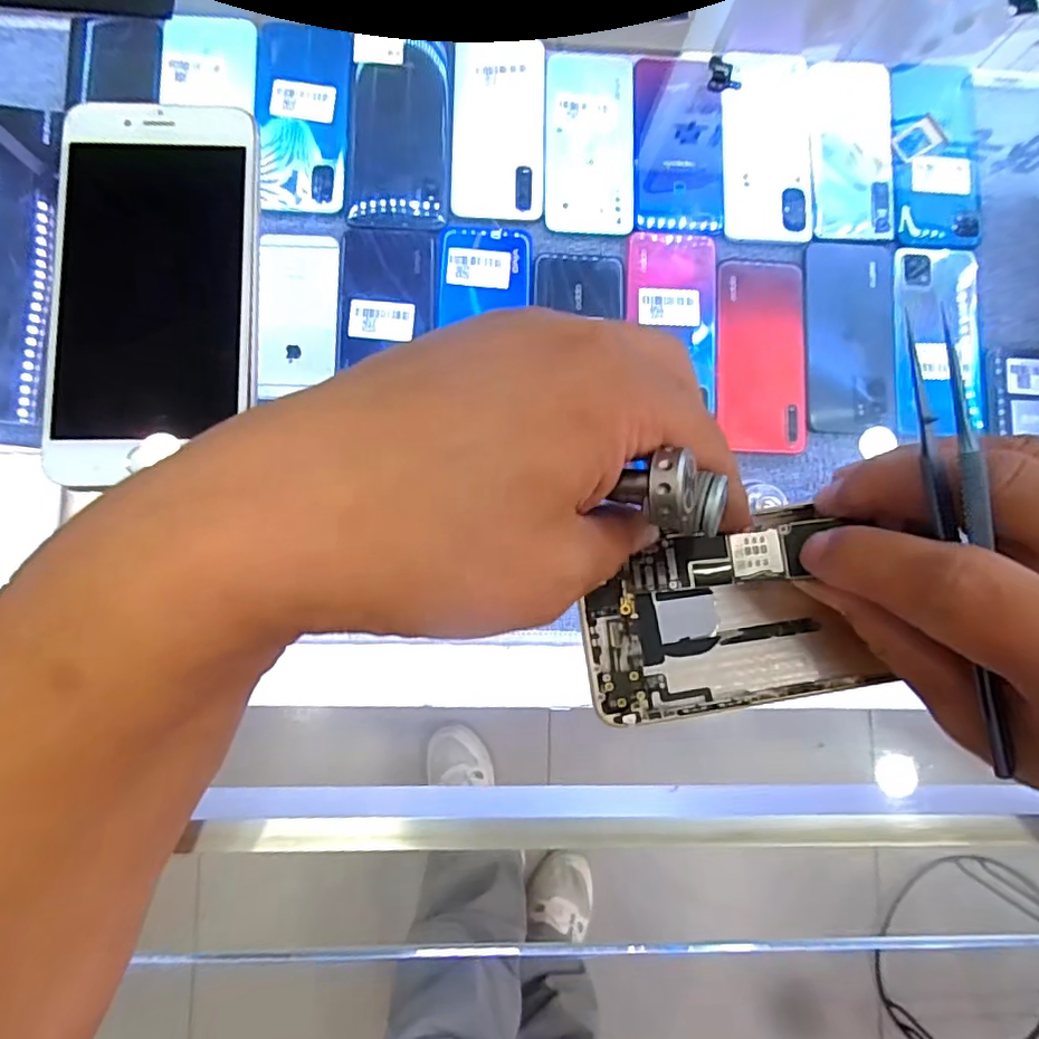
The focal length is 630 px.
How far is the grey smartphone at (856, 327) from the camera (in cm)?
52.5
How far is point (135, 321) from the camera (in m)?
0.210
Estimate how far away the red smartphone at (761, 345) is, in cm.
52.2
